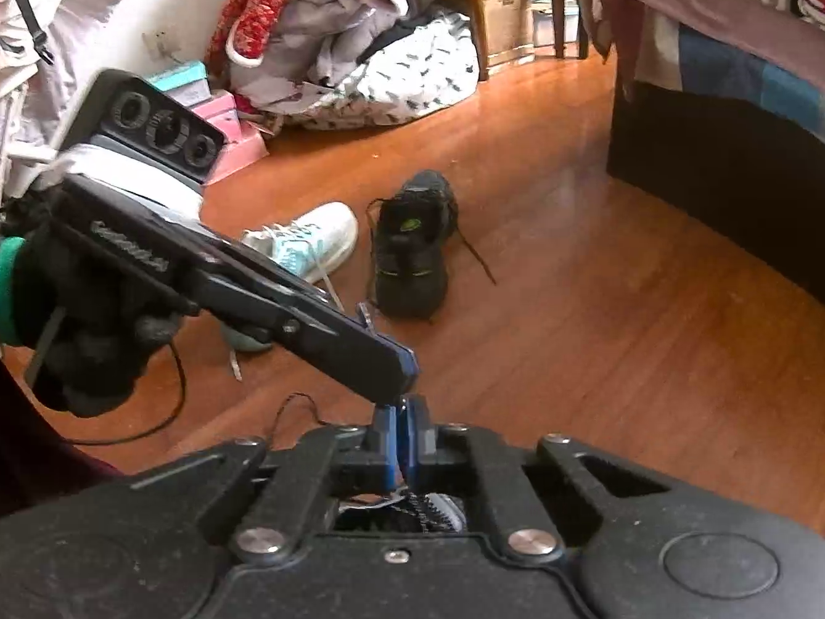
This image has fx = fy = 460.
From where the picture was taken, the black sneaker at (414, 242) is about 52.4 centimeters away.
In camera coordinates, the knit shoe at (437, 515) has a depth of 35.0 centimeters.
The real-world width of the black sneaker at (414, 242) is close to 9.3 centimeters.
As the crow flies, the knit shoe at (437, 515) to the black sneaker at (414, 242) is 29.9 centimeters.
